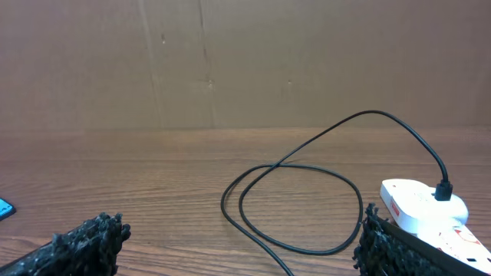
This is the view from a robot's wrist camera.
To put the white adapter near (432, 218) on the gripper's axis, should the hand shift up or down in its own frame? Down
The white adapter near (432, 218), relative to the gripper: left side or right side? Right
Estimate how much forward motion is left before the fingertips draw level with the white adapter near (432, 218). 0.13 metres
